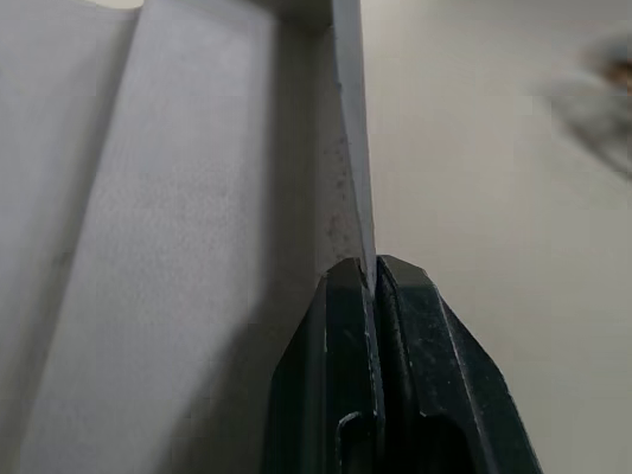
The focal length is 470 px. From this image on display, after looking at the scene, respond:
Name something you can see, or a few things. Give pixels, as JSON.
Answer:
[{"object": "case", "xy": [346, 122]}]

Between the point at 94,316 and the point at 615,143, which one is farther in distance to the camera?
the point at 615,143

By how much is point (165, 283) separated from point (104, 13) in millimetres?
104

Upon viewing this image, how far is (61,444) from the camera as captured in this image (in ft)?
0.241

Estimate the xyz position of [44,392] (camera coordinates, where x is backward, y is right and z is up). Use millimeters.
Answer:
(-76, -44, -25)

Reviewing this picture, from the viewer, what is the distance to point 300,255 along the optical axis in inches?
4.29

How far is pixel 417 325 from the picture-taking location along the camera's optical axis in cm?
6.7

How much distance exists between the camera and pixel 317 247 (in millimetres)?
108

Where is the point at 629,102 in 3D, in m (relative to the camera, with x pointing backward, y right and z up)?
(-0.146, 0.100, 0.043)

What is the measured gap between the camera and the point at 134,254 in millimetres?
95

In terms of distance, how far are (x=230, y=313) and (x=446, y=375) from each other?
0.048 meters

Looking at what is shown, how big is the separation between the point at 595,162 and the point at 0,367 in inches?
6.04

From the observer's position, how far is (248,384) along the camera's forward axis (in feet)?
0.284

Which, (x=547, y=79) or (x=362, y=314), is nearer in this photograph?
(x=362, y=314)

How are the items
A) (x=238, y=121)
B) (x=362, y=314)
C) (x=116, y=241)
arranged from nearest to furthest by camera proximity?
(x=362, y=314) → (x=116, y=241) → (x=238, y=121)

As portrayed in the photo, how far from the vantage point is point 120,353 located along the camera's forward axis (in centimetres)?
8.2

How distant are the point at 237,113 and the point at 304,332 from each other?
76mm

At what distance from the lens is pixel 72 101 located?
12.5 centimetres
